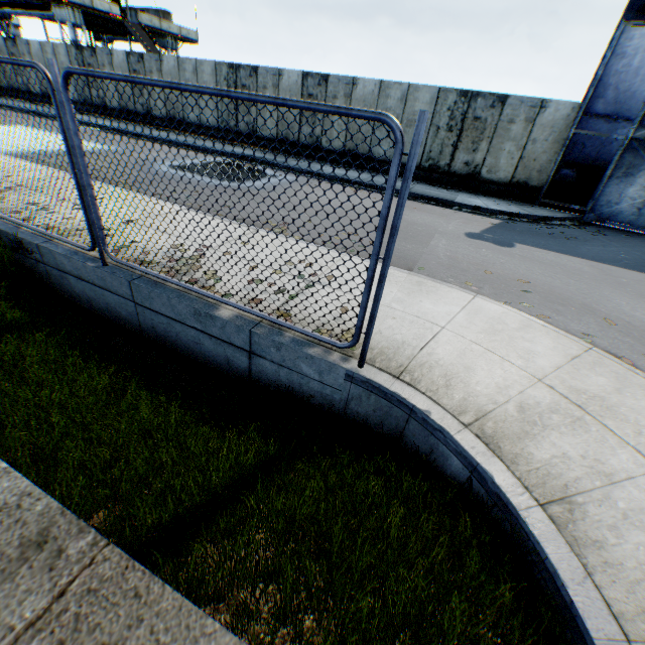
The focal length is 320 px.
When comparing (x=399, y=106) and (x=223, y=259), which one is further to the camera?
(x=399, y=106)

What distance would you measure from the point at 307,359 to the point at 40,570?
7.78 ft

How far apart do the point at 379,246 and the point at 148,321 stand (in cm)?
341

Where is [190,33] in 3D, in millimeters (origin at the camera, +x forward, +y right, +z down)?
(32656, -13318, -29238)

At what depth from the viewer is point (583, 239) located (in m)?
10.0

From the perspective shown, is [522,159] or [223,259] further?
[522,159]

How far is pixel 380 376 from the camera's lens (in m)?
3.24

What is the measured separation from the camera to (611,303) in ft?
19.8

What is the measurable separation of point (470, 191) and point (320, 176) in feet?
20.6

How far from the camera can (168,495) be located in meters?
2.57

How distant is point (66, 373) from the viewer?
11.9 ft

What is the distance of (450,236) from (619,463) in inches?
266

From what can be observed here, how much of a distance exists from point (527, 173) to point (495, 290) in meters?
9.91

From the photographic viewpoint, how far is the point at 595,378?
3.67 metres

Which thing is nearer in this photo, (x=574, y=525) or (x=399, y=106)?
(x=574, y=525)

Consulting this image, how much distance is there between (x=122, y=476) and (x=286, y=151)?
16.8 metres

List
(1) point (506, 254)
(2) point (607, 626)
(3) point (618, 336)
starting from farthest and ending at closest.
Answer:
(1) point (506, 254) → (3) point (618, 336) → (2) point (607, 626)

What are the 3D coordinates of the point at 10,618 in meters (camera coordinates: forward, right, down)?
(1.51, -1.46, 1.38)

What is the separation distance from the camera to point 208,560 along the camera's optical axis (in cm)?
212

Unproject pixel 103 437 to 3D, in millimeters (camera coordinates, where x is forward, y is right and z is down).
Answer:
(2945, -2002, 1054)

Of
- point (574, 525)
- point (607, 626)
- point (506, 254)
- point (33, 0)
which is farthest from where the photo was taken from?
point (33, 0)

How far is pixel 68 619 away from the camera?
1528 mm

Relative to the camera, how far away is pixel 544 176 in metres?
12.5
